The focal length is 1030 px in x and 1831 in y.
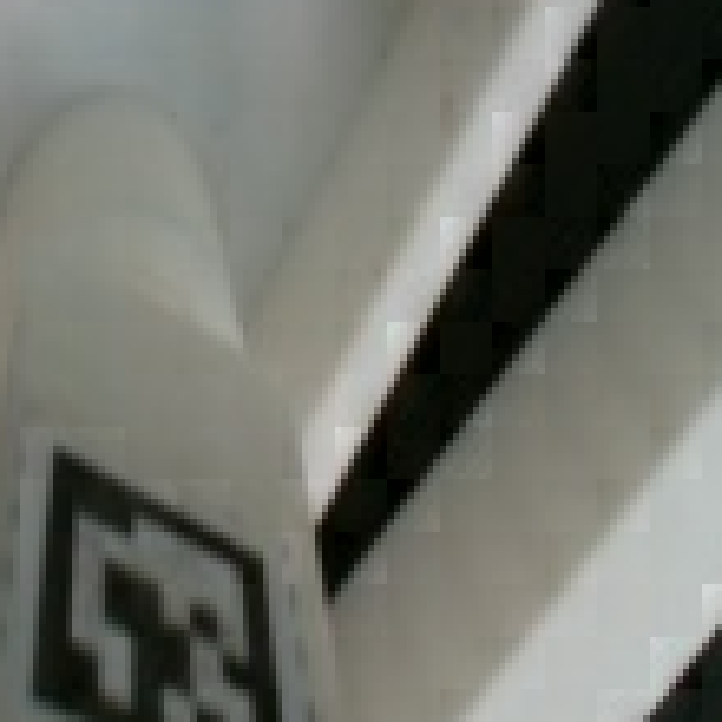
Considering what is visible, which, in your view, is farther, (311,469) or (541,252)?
(541,252)

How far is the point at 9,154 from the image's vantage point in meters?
0.138

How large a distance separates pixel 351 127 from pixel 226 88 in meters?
0.019

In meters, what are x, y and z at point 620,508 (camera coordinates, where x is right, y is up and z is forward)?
(0.036, -0.011, 0.153)

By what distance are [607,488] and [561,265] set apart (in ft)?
0.084

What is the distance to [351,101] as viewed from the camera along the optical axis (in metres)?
0.150

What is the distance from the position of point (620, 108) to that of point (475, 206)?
43 millimetres

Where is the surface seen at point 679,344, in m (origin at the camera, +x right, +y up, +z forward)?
(0.046, 0.002, 0.157)

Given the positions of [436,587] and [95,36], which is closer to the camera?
[95,36]

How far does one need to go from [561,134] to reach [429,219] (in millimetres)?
39

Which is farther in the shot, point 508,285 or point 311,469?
point 508,285

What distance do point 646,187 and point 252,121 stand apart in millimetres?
65

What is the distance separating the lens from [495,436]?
17.0cm

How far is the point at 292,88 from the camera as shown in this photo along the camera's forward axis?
14.7 cm

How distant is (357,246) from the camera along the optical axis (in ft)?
0.475

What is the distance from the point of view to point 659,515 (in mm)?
152

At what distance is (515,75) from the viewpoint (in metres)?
0.132

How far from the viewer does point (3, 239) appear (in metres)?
0.137

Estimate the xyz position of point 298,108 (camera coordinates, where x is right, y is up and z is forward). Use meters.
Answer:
(-0.009, 0.020, 0.148)

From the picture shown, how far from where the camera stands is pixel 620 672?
15.7cm
